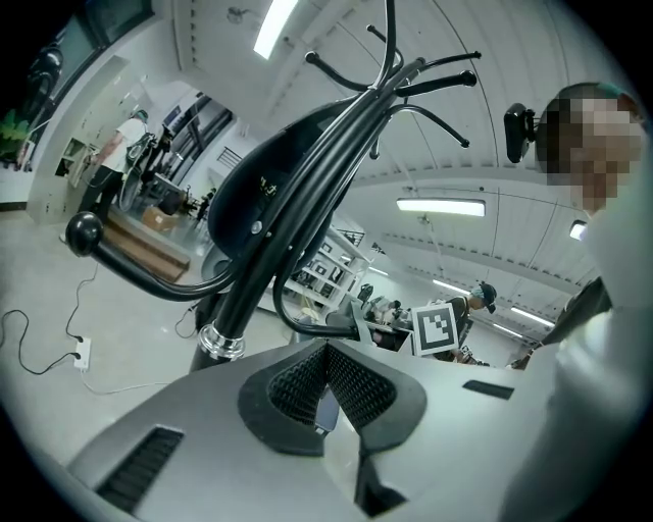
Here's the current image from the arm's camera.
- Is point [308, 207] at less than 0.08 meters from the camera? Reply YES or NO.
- NO.
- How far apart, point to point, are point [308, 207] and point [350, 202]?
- Roughly 3.54 meters.
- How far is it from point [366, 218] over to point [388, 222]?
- Roughly 0.60 meters.
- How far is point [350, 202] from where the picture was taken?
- Roughly 3.38 meters.
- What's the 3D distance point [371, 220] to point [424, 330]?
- Roughly 3.76 meters.
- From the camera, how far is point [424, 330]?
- Roughly 0.18 meters.
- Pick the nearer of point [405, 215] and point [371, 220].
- Point [405, 215].
